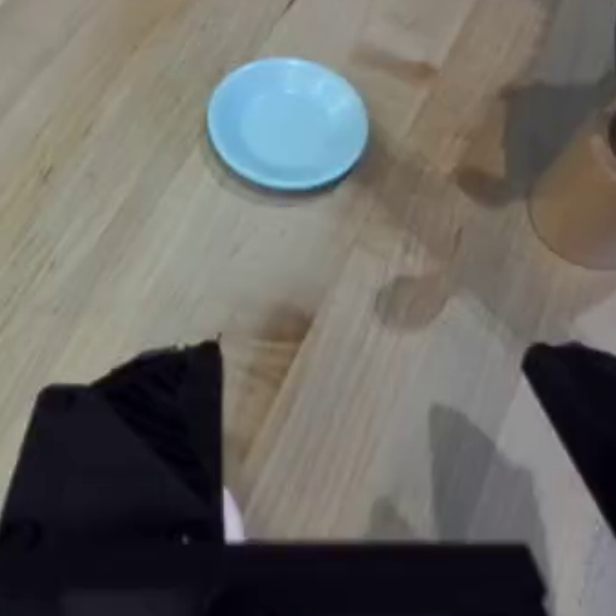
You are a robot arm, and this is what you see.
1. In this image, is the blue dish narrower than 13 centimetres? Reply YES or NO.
YES
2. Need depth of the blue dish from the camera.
34.0 centimetres, roughly.
